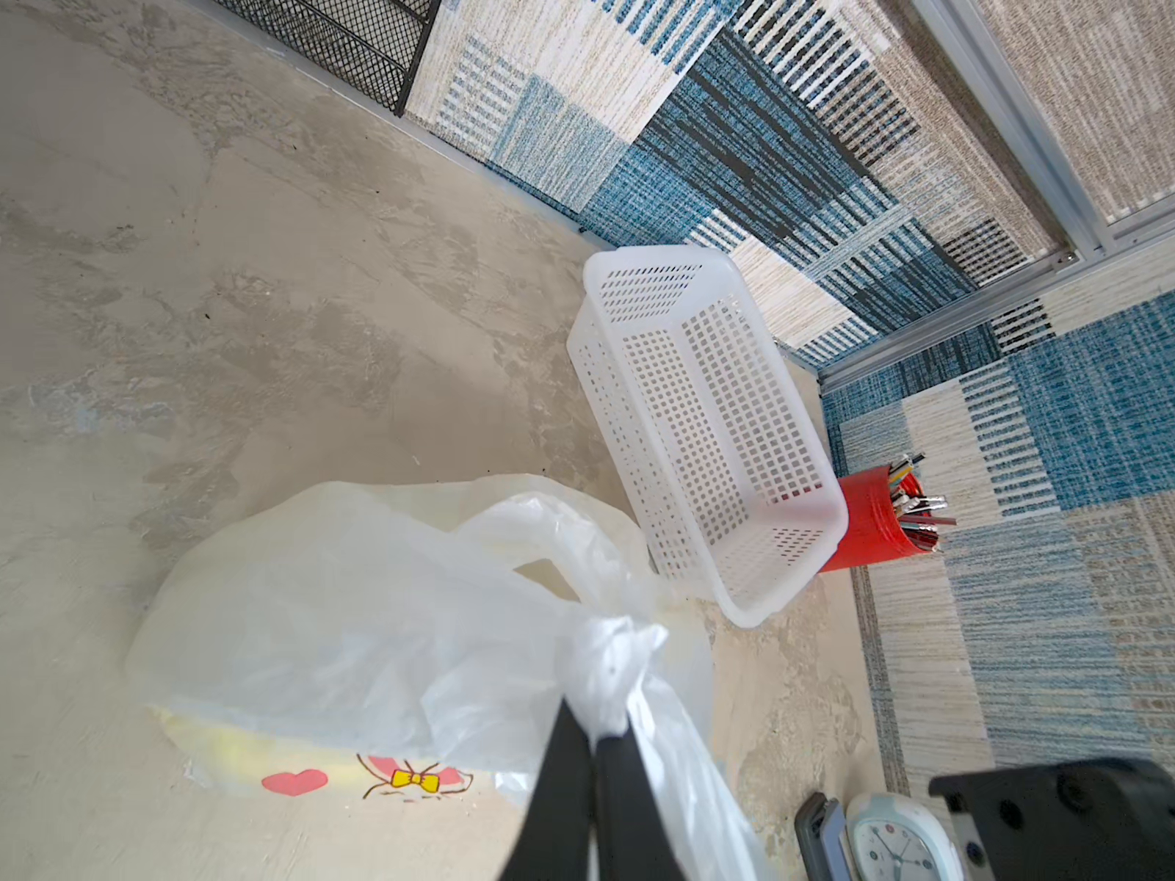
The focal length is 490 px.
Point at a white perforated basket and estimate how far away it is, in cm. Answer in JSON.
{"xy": [704, 426], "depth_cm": 65.0}
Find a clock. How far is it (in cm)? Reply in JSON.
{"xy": [895, 839], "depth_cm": 53.4}
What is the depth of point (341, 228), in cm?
44.3
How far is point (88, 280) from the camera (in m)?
0.323
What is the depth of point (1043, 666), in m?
0.602
